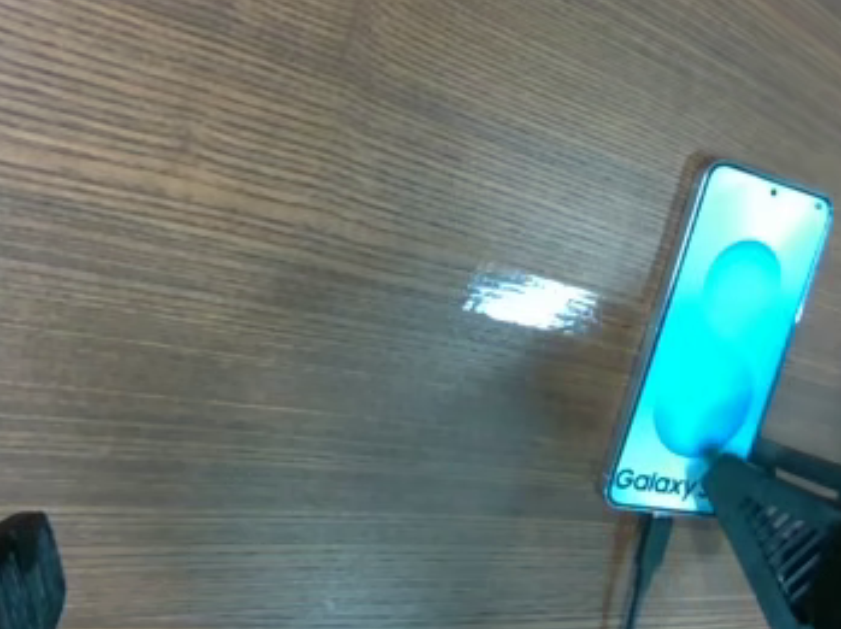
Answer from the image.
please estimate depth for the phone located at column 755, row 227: 31.8 cm.
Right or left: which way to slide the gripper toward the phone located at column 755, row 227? Right.
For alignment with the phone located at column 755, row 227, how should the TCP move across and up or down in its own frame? 12.5 cm right, 4.8 cm down.
